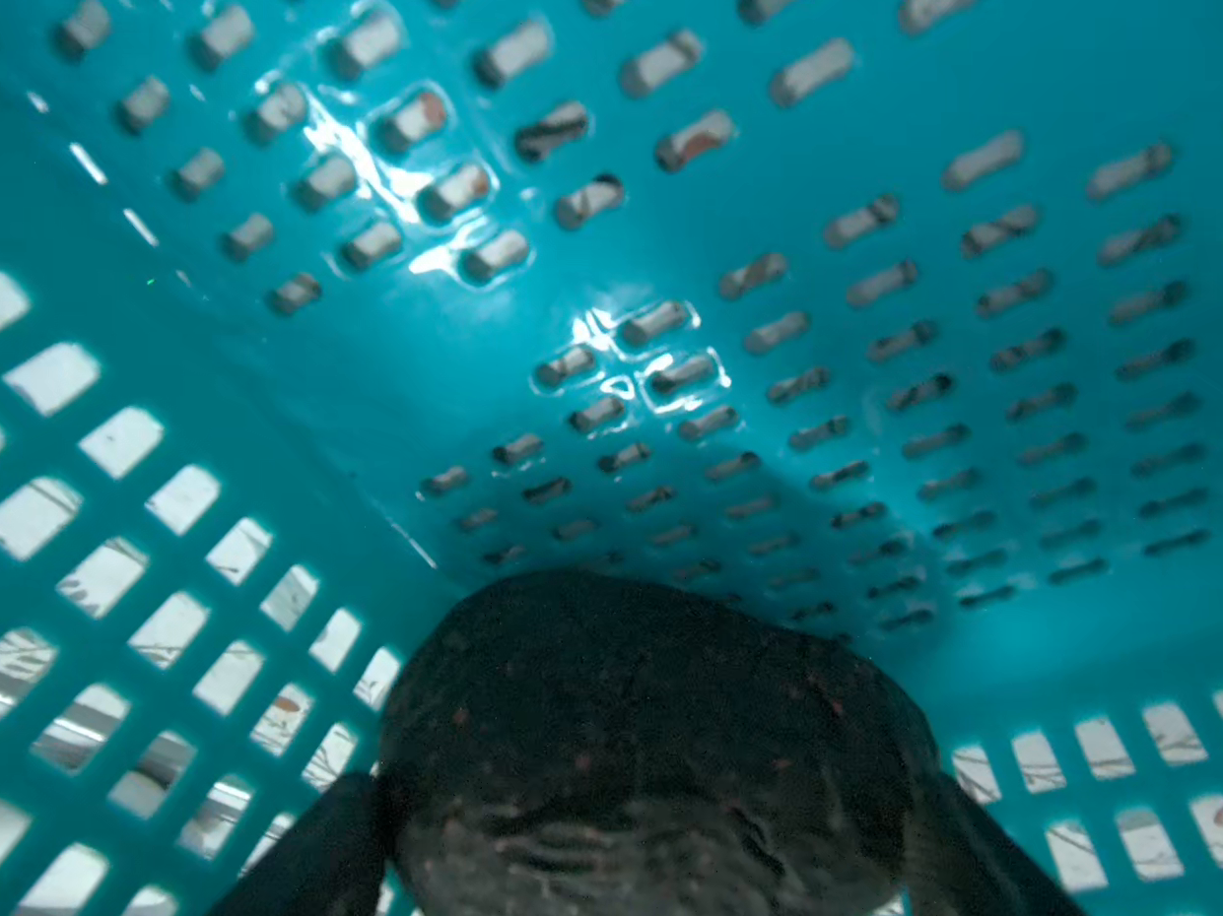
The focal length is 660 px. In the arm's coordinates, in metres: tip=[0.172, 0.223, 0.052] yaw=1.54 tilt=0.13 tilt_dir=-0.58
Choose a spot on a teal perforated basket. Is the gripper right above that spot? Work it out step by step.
Teal perforated basket: at (952, 260)
Going straight down, the gripper lands at: (648, 819)
Offset right in the image ≈ 0.039 m
Offset up in the image ≈ 0.065 m
Image right, in the arm's axes = (cos(yaw), sin(yaw)) = (cos(1.54), sin(1.54)) = (0.031, 1.000)
Image up, in the arm's axes = (-sin(yaw), cos(yaw)) = (-1.000, 0.031)
Move = offset right × image right + offset up × image up = 0.039 × (0.031, 1.000) + 0.065 × (-1.000, 0.031) = (-0.064, 0.041) m
Target = tip + move = (0.172, 0.223) + (-0.064, 0.041) = (0.108, 0.264) m
Distance to move = √((-0.064)² + 0.041²) = 0.076 m
Lined up (within 0.02 m)? 0.076 ≥ 0.02, so no
